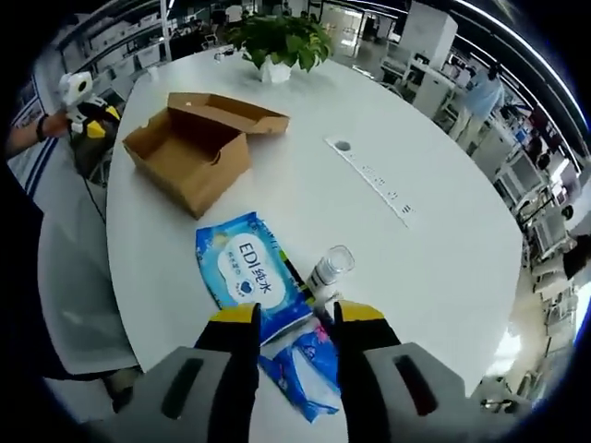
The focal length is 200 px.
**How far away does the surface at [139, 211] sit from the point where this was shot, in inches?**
12.4 inches

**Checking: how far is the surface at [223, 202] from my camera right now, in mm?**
342 millimeters

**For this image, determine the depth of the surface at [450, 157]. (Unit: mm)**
509 millimeters

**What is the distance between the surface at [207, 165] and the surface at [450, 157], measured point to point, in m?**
0.737 meters

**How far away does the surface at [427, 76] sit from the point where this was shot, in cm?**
168.5 centimeters

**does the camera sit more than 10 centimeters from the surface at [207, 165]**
yep

